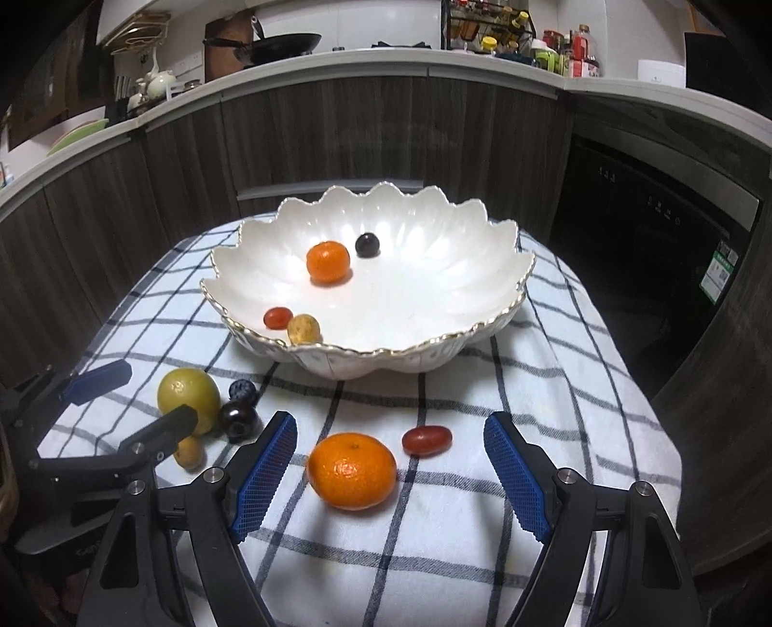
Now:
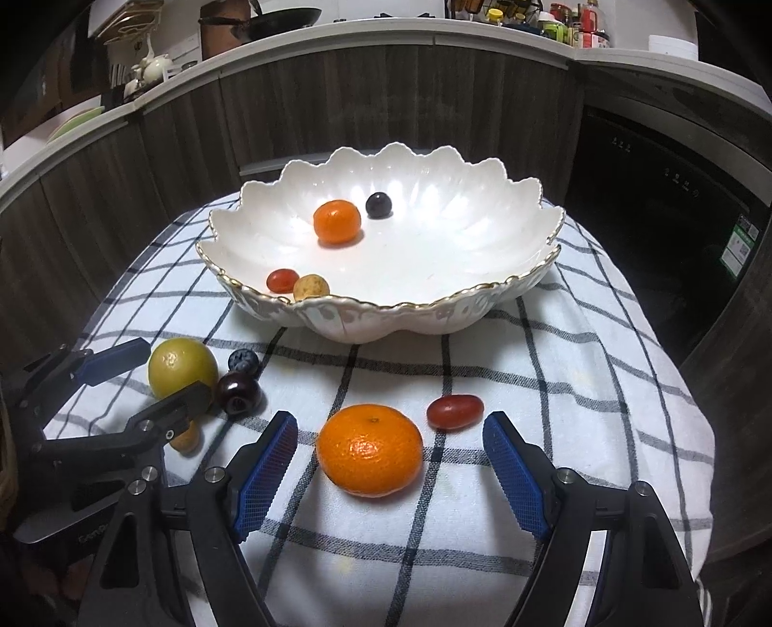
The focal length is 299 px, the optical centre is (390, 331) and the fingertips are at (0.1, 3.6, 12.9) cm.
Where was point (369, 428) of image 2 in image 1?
[350, 452]
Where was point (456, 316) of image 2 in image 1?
[426, 360]
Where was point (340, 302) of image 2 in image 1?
[328, 350]
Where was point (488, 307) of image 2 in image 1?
[456, 351]
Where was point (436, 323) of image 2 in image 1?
[411, 365]
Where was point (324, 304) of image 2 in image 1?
[314, 351]
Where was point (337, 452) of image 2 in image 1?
[323, 472]
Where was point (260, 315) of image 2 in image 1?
[257, 352]
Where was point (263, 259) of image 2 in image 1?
[260, 295]
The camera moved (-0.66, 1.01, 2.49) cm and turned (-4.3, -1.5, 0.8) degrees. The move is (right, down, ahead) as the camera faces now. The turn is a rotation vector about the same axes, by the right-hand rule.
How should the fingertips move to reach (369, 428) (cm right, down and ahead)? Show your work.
In image 1: (350, 452)
Lens distortion: small
With the camera's turn undone = (350, 452) rotated by (4.3, 1.5, -0.8) degrees = (360, 427)
Shift in x = 360 − 369 = -9 px, too small to triangulate
Depth by eye ≈ 11.7 cm
Right of the camera = (x − centre x) × depth / focal length = (369 − 390) × 11.7 / 299 = -0.8 cm
Down from the camera = (y − centre y) × depth / focal length = (428 − 331) × 11.7 / 299 = 3.8 cm
Offset = (right, down, depth) − fingertips = (-0.8, 3.8, 11.7) − (0.1, 3.6, 12.9) = (-0.9, 0.2, -1.2) cm
Would closing now pinch that exact spot? yes
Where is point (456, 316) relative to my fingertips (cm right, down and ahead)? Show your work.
In image 1: (426, 360)
Lens distortion: small
With the camera's turn undone = (426, 360) rotated by (4.3, 1.5, -0.8) degrees = (434, 337)
Shift in x = 434 − 456 = -22 px
Pixels from centre = 434 − 390 = 44 px
Depth = (focal length × move right − pixels from centre × move ahead) / shift = (299 × (-0.66) − 44 × 2.49) / (-22) = (-197.34 − 109.56) / (-22) = -306.9 / (-22) = 13.9 cm
Right of the camera = (x − centre x) × depth / focal length = (456 − 390) × 13.9 / 299 = 3.1 cm
Down from the camera = (y − centre y) × depth / focal length = (316 − 331) × 13.9 / 299 = -0.7 cm
Offset = (right, down, depth) − fingertips = (3.1, -0.7, 13.9) − (0.1, 3.6, 12.9) = (3.0, -4.3, 1.0) cm
Would closing now pinch that exact spot? no
